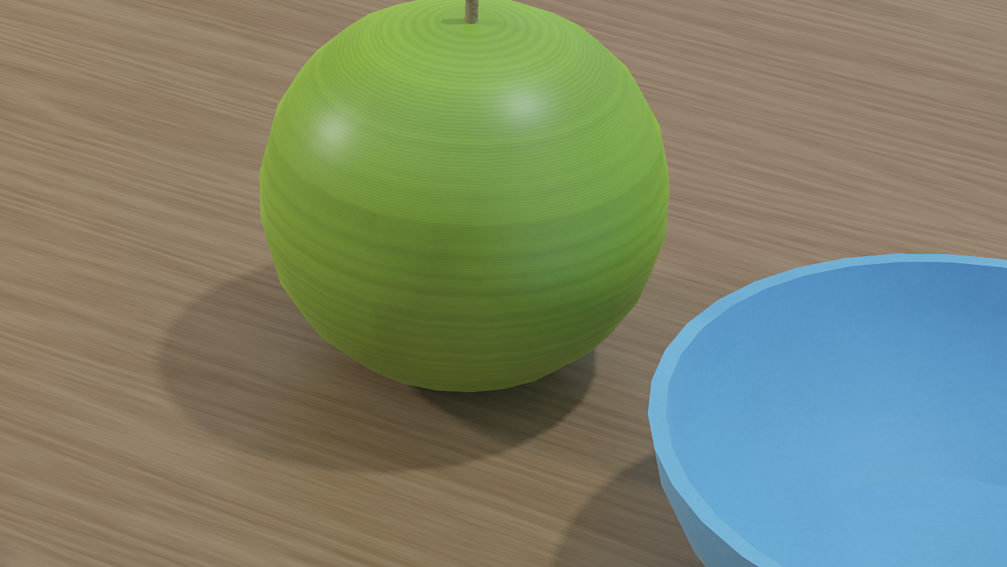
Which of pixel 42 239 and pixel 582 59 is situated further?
pixel 42 239

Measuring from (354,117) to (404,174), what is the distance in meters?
0.016

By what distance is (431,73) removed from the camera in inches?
16.81

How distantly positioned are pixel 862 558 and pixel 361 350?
0.101 meters

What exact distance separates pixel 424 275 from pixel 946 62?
22.7 centimetres

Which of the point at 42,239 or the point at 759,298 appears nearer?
the point at 759,298

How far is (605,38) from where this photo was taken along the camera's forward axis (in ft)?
1.989

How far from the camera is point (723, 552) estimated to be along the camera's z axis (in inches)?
14.58

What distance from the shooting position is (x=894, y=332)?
17.59 inches

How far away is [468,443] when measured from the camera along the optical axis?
0.450 meters

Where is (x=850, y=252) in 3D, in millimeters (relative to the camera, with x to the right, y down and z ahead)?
(77, -7, 518)

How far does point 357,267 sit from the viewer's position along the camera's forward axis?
0.428 m

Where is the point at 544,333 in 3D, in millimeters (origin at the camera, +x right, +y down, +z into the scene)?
(8, 9, 434)

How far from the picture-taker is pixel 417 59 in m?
0.430

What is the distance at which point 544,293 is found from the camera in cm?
42.8

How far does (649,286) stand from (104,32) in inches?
6.92

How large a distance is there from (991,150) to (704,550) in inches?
8.57

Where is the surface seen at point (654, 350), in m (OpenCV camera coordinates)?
(0.031, 0.014, 0.481)

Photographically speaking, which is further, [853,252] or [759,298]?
[853,252]

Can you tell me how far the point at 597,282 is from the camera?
0.434m

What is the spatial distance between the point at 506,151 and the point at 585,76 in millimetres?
25
